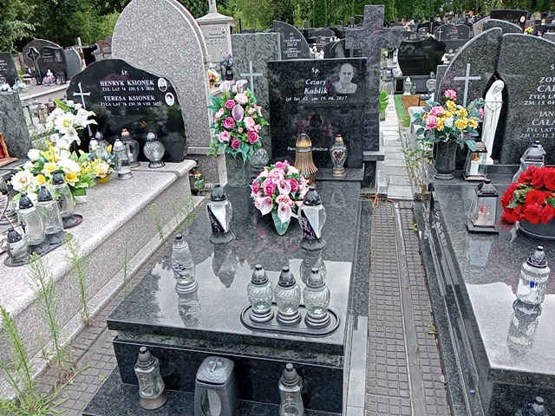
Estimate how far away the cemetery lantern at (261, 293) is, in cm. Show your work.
Edge pixels: (258, 264), (261, 323)
Physical span ≈ 23.7 cm
Apparent span = √((261 - 258)² + (323 - 264)²) = 59 px
Focal length ≈ 450 px
Depth = focal length · physical span / apparent span = 450 · 23.7 / 59 = 180.8 cm
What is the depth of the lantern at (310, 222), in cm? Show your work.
Edge pixels: (312, 185), (311, 252)
Physical span ≈ 34.7 cm
Apparent span = √((312 - 311)² + (252 - 185)²) = 67 px
Depth = focal length · physical span / apparent span = 450 · 34.7 / 67 = 233.1 cm
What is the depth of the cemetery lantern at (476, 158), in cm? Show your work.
Edge pixels: (477, 141), (475, 181)
Physical span ≈ 27.3 cm
Apparent span = √((477 - 475)² + (181 - 141)²) = 40 px
Depth = focal length · physical span / apparent span = 450 · 27.3 / 40 = 307.1 cm
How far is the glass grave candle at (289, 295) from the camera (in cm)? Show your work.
Edge pixels: (287, 266), (287, 325)
Physical span ≈ 23.3 cm
Apparent span = 325 - 266 = 59 px
Depth = focal length · physical span / apparent span = 450 · 23.3 / 59 = 177.7 cm
